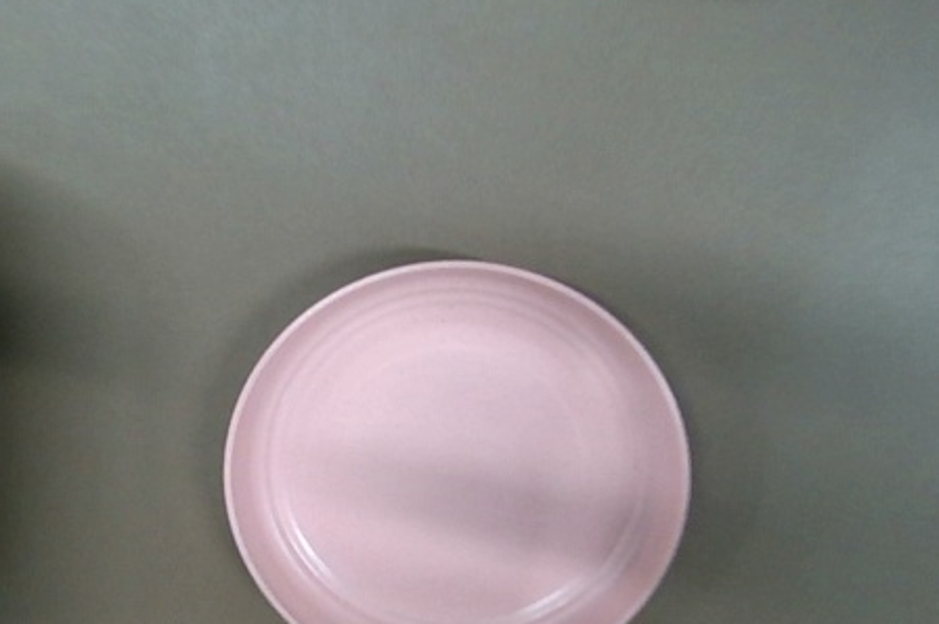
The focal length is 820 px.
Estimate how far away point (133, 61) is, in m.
0.322
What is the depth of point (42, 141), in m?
0.334
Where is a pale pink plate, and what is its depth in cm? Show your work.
Location: (455, 449)
Opposite edges: (225, 475), (688, 475)
Apparent size = 688 - 225 = 463 px
Actual size ≈ 20.2 cm
Distance from the camera = focal length * actual size / apparent size = 820 * 20.2 / 463 = 35.8 cm
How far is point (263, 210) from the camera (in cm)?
33.8
